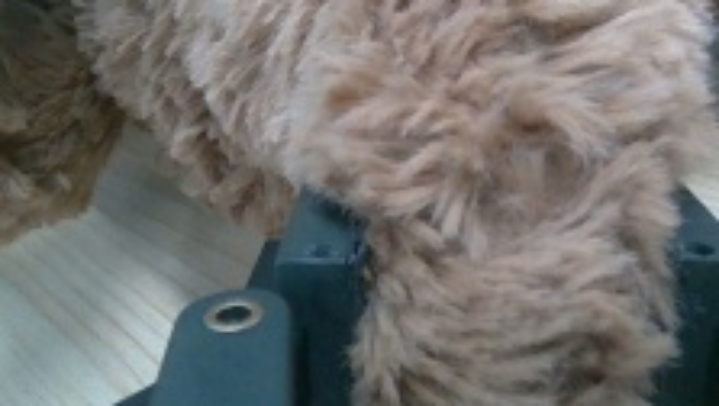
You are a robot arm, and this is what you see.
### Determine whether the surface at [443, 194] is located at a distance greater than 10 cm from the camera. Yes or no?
No.

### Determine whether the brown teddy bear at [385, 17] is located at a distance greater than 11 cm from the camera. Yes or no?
No.

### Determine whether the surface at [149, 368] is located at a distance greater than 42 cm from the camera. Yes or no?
No.

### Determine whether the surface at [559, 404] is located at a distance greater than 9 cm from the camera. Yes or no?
No.

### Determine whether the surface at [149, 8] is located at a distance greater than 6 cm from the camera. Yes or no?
Yes.

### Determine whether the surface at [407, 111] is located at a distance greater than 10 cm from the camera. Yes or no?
No.

